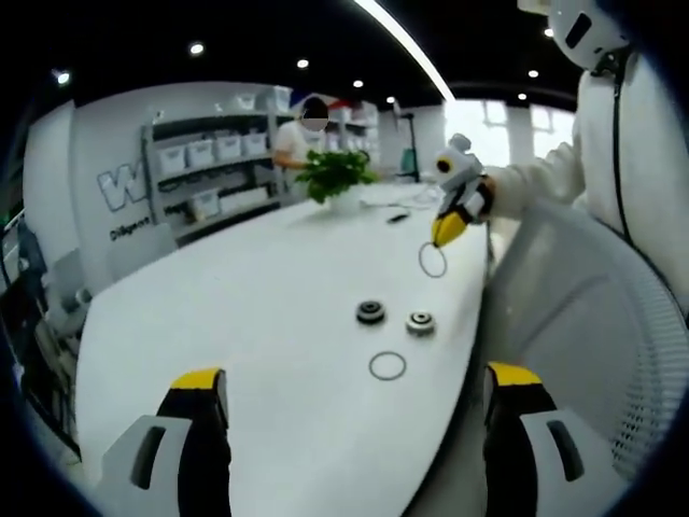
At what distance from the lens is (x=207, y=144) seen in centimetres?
168.0

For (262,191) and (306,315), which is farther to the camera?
(262,191)

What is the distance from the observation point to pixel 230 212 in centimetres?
219.4

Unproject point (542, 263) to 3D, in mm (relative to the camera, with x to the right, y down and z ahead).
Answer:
(250, -1, 223)

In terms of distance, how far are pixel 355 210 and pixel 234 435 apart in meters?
0.951

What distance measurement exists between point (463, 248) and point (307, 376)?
18.86 inches

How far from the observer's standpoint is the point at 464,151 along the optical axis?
0.956ft

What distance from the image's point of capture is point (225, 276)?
532 mm

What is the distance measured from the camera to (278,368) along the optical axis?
0.256 metres

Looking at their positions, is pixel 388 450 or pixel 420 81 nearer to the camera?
pixel 388 450

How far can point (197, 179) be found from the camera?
6.949ft

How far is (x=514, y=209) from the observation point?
31.4cm

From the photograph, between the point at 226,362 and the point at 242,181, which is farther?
the point at 242,181

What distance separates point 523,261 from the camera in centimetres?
28.0

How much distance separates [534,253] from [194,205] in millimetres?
2561

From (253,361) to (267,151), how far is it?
2.550 meters

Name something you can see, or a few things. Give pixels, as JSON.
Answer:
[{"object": "loose ring", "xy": [388, 367]}]

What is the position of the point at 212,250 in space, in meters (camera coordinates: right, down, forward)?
(-0.533, -0.052, 0.765)
